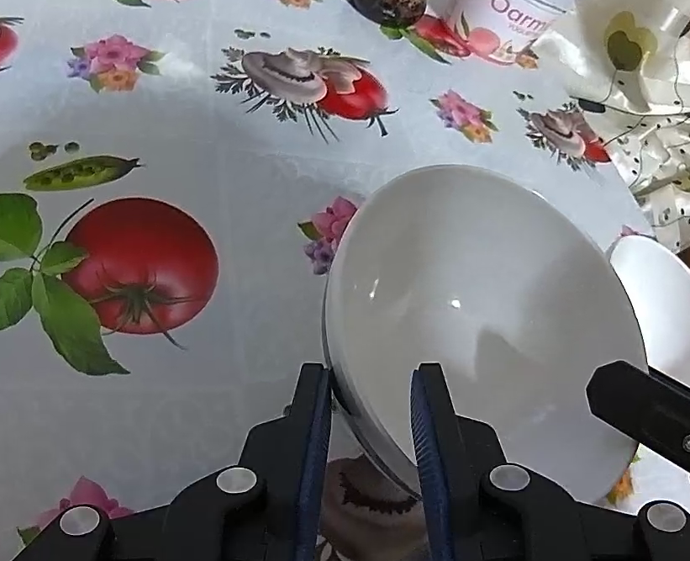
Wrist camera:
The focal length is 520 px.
Q: As seen in the photo, which lies farther from the camera: the point at [519, 75] or the point at [611, 411]?
A: The point at [519, 75]
Q: Estimate depth: the point at [281, 95].
A: 296 mm
Q: What's the as-the-crow-flies distance from the point at [354, 205] to the point at [519, 75]?
A: 286 mm
Q: Hey, which is nearer the camera, the point at [354, 205] or the point at [477, 341]?
A: The point at [477, 341]
